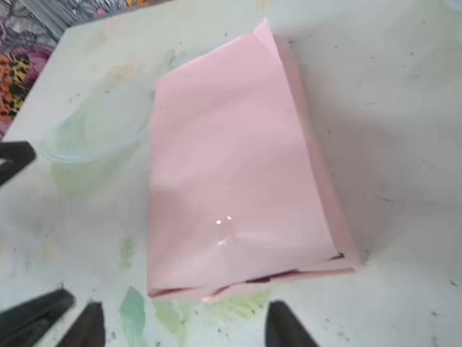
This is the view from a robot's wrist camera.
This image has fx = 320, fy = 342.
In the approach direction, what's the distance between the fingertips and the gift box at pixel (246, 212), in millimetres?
The forward offset of the gift box at pixel (246, 212) from the gripper's fingertips along the tool axis is 111mm.
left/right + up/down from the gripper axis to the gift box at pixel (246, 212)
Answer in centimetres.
Aligning the claw with the gift box at pixel (246, 212) in the gripper's own frame takes 4.4cm right and 5.3cm down.
